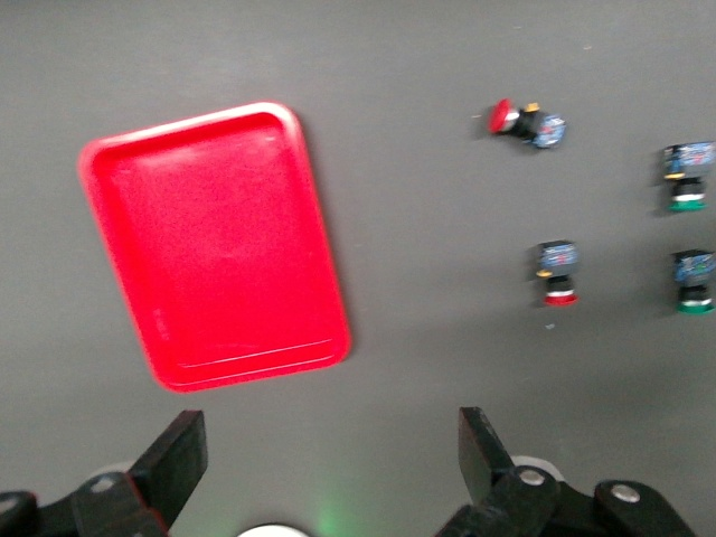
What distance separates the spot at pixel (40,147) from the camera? 20.8 in
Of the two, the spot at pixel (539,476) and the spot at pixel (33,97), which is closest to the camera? the spot at pixel (539,476)
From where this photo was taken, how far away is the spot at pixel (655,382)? 23.2 in
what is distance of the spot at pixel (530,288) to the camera 22.1 in
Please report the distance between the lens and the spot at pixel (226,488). 25.3 in
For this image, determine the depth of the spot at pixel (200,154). 20.8 in
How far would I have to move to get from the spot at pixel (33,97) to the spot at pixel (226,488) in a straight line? 22.8 in
